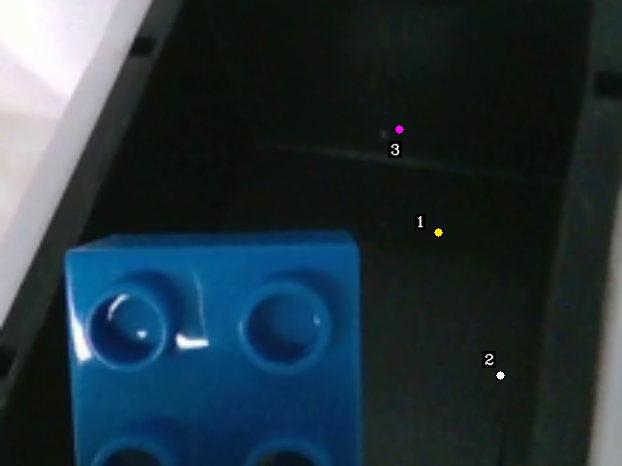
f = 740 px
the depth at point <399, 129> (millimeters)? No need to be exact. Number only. 235
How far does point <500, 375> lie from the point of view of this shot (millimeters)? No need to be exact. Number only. 214
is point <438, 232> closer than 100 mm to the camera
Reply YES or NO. NO
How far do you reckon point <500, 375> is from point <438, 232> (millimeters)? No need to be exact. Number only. 49
